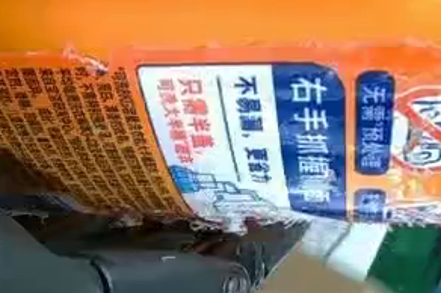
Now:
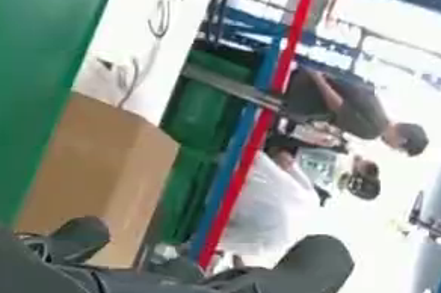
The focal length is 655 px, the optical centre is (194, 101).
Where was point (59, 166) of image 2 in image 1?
out of view
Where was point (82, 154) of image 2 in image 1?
out of view
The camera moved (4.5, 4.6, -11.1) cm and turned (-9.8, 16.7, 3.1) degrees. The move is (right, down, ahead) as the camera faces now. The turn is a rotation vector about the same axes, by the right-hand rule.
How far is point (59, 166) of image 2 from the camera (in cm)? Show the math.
Same point in image 1: out of view, so can't triangulate
Depth ≈ 85.8 cm
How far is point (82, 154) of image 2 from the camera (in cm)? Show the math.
Same point in image 1: out of view, so can't triangulate
Depth ≈ 86.0 cm
